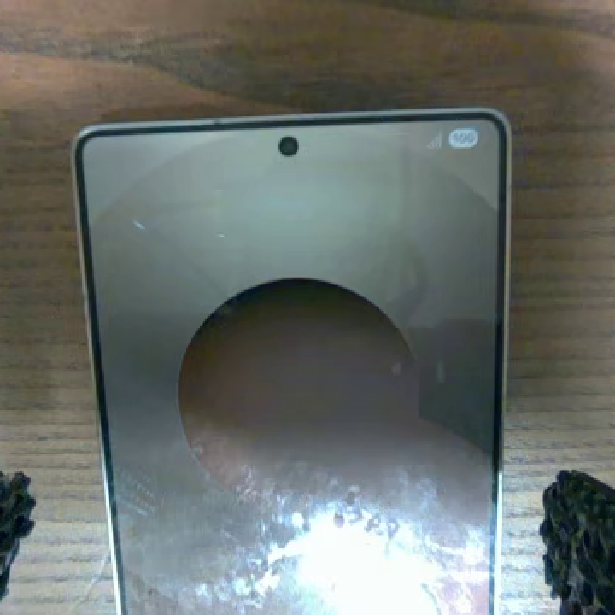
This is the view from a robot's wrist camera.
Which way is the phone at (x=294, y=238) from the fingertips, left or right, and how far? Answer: For the phone: 0.1 inches right.
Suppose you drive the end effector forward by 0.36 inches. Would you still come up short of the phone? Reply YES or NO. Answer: YES.
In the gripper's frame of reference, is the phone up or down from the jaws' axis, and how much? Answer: About 1.6 inches up.
